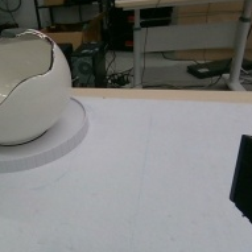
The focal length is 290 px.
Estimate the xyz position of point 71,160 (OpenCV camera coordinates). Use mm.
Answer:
(-55, 35, 290)

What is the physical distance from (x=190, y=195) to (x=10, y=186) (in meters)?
0.159

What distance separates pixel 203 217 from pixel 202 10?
91.76 inches

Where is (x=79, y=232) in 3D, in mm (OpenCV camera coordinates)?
(-34, 80, 210)

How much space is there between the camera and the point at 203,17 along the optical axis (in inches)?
91.54

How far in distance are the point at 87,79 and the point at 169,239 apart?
63.79 inches

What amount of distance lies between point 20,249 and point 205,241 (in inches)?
5.10

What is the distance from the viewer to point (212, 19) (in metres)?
2.304

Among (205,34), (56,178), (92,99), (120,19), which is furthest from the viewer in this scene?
(120,19)

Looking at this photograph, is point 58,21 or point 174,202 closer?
point 174,202

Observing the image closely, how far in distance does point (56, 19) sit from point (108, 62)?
983 mm

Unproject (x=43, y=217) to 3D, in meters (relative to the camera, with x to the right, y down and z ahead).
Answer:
(-0.066, 0.074, 0.222)

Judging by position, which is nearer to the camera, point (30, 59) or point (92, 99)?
point (30, 59)

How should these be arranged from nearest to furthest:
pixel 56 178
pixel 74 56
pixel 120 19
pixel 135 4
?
1. pixel 56 178
2. pixel 135 4
3. pixel 74 56
4. pixel 120 19

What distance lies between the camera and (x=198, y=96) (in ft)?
1.433

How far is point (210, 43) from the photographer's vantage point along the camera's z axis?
1.915 meters

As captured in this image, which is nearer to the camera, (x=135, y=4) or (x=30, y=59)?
(x=30, y=59)

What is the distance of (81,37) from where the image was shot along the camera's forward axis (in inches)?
96.22

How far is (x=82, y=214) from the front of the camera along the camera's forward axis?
22.6 cm

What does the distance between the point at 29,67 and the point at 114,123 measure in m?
0.121

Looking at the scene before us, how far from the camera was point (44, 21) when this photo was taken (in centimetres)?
309.1

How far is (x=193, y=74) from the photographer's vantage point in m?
2.248

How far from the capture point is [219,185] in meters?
0.259
